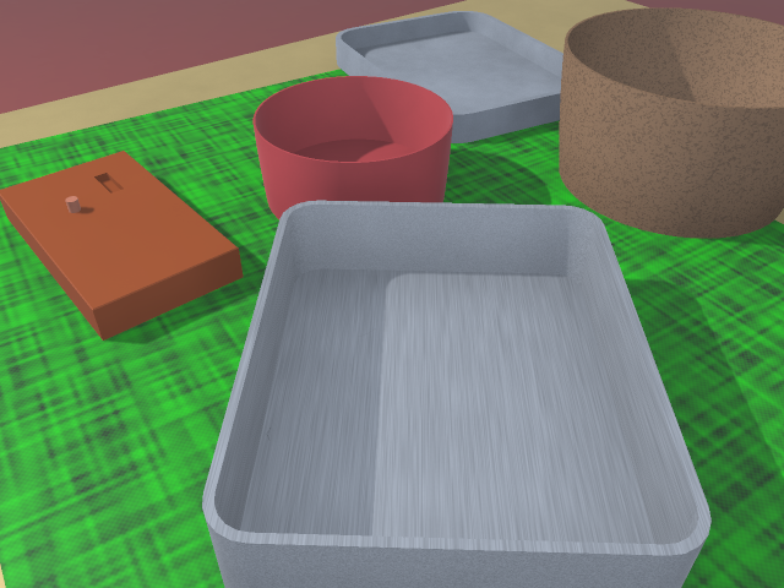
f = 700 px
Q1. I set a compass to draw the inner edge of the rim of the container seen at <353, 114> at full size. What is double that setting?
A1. 99 millimeters.

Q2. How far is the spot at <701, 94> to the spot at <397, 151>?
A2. 189 millimeters.

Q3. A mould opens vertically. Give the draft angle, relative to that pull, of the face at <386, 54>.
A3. 90°.

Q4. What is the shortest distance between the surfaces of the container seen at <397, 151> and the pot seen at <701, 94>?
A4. 59 millimeters.

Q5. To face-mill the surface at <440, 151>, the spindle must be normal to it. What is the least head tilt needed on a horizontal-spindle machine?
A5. 2°.

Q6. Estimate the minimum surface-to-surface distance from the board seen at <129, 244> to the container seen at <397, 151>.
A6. 38 millimeters.

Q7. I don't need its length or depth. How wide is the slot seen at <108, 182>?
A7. 7 millimeters.

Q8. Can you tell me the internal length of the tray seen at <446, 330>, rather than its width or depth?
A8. 159 millimeters.

